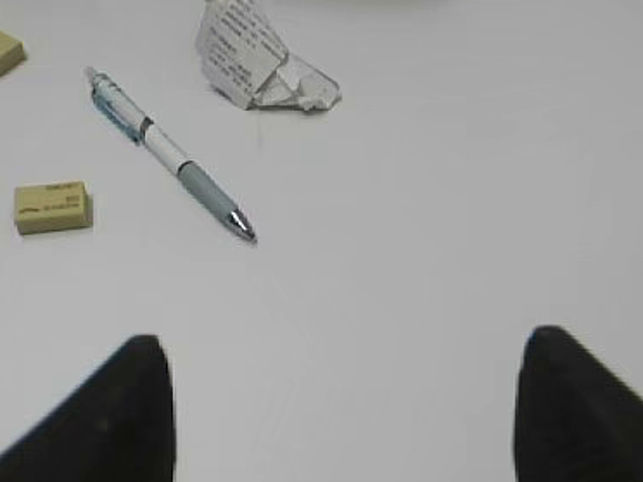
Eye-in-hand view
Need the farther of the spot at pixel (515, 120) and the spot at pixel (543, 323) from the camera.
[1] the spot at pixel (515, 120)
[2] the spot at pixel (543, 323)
1
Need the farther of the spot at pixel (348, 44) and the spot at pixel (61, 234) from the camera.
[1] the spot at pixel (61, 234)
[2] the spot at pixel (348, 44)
2
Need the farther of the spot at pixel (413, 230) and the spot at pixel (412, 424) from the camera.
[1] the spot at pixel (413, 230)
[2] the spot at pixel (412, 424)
1
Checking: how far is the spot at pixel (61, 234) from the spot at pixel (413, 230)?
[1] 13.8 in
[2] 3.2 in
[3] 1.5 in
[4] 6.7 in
4
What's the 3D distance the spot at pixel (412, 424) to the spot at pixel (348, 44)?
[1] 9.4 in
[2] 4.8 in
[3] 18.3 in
1
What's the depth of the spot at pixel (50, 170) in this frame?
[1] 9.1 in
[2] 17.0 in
2
